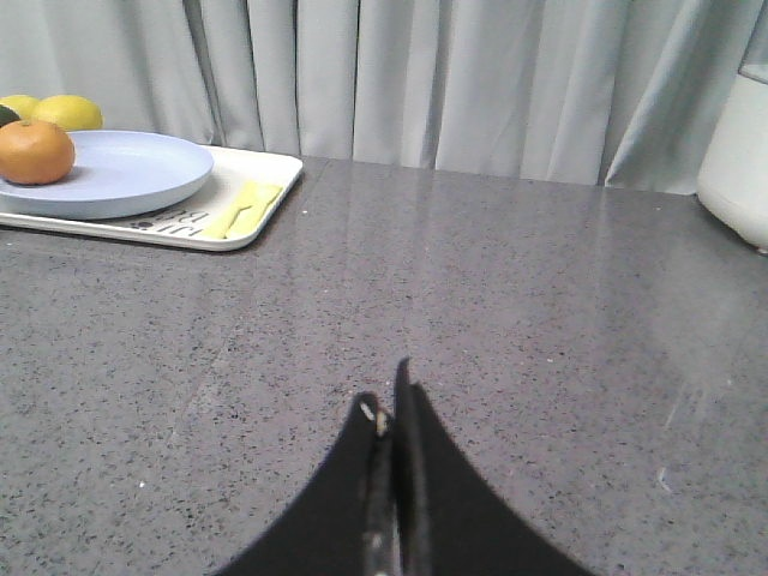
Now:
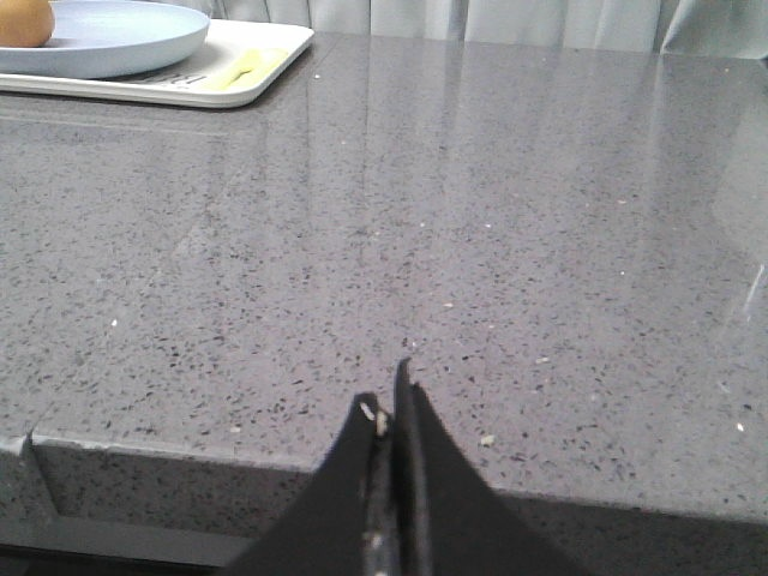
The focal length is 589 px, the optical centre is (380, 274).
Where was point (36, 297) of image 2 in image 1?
[78, 458]
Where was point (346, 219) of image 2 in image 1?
[325, 375]
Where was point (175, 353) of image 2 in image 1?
[190, 515]
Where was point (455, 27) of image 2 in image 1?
[427, 155]
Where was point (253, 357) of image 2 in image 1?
[250, 518]
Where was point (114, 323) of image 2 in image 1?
[141, 485]
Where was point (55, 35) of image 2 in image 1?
[75, 165]
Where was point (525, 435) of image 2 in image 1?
out of view
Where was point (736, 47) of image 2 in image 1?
[670, 182]
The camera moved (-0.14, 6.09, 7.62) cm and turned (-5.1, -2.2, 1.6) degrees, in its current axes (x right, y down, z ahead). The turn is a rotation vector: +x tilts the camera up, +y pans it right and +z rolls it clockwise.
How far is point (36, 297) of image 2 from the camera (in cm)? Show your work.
In image 1: (78, 458)
Lens distortion: small
Corrected for the turn = (78, 458) rotated by (5.1, 2.2, -1.6) degrees = (117, 407)
Shift in y = 407 - 297 = 110 px
Pixels from centre = 407 - 274 = 133 px
Depth = (focal length · move down - pixels from centre · move ahead) / shift = (589 · 6.09 - 133 · 7.62) / 110 = (3587.01 - 1013.46) / 110 = 2573.55 / 110 = 23.4 cm
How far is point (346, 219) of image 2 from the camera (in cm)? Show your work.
In image 1: (325, 375)
Lens distortion: small
Corrected for the turn = (325, 375) rotated by (5.1, 2.2, -1.6) degrees = (350, 323)
Shift in y = 323 - 219 = 104 px
Pixels from centre = 323 - 274 = 49 px
Depth = (focal length · move down - pixels from centre · move ahead) / shift = (589 · 6.09 - 49 · 7.62) / 104 = (3587.01 - 373.38) / 104 = 3213.63 / 104 = 30.9 cm
